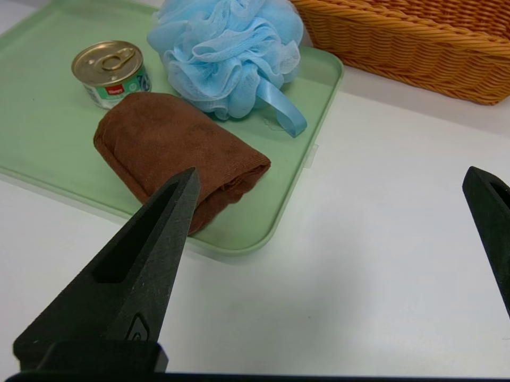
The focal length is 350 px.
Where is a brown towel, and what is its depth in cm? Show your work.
Location: (159, 138)
Edges: (108, 113), (236, 201)
Apparent span = sqrt((236 - 108)^2 + (201 - 113)^2) = 155 px
Real span: about 12.2 cm
Depth = focal length * real span / apparent span = 350 * 12.2 / 155 = 27.5 cm
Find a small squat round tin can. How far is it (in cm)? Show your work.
Location: (107, 67)
Edges: (83, 85), (142, 58)
Apparent span = sqrt((142 - 83)^2 + (85 - 58)^2) = 65 px
Real span: about 5.9 cm
Depth = focal length * real span / apparent span = 350 * 5.9 / 65 = 31.8 cm
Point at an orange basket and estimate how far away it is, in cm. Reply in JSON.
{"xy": [466, 48], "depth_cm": 30.8}
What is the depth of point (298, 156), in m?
0.327
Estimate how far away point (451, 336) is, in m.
0.249
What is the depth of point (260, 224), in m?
0.287
